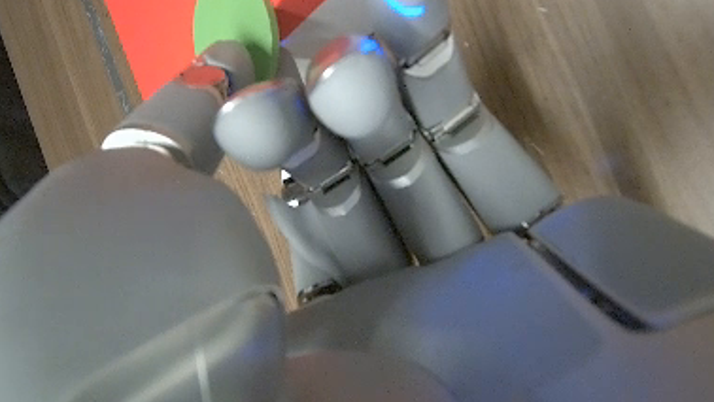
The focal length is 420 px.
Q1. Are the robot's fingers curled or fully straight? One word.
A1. Curled

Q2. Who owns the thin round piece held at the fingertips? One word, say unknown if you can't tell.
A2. Unknown

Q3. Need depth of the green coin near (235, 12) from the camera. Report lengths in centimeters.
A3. Maybe 14.0 cm.

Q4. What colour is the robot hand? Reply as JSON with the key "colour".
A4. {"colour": "grey"}

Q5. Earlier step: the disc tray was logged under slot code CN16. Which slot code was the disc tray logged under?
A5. The disc tray was logged under slot code CN16.

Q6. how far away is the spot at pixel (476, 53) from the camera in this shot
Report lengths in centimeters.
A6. The depth is 17.8 cm.

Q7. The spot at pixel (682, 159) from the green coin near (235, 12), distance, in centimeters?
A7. Roughly 16.1 cm.

